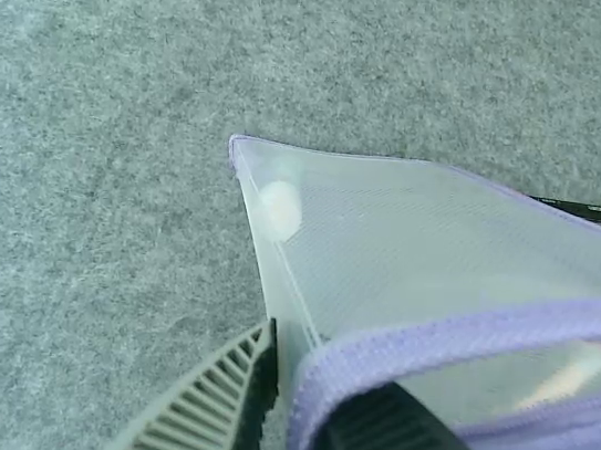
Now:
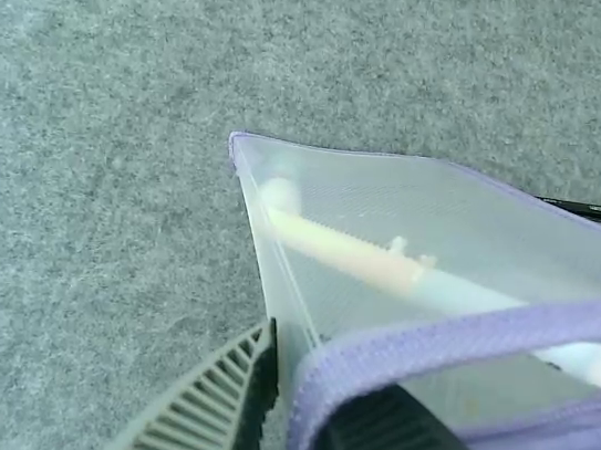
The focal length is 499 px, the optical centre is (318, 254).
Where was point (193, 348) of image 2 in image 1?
[193, 348]
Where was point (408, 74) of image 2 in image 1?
[408, 75]
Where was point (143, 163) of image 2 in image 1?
[143, 163]
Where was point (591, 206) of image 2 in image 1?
[590, 206]
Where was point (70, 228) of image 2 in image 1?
[70, 228]
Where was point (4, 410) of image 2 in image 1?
[5, 410]
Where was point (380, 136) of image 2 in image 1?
[379, 137]
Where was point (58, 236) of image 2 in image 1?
[58, 236]
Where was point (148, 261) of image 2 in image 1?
[149, 261]
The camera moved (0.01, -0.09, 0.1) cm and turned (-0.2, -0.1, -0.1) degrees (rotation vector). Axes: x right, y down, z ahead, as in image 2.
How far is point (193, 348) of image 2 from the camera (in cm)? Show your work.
Same point in image 1: (193, 348)
Lens distortion: small
With the camera's turn undone = (193, 348) rotated by (0.2, 0.1, 0.1) degrees = (194, 346)
Parallax in y = 346 - 348 = -2 px, too small to triangulate
Depth ≈ 26.0 cm
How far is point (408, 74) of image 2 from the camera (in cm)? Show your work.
Same point in image 1: (408, 75)
Lens distortion: small
With the camera's turn undone = (408, 75) rotated by (0.2, 0.1, 0.1) degrees = (409, 73)
Parallax in x = 409 - 408 = 1 px, too small to triangulate
Depth ≈ 31.2 cm
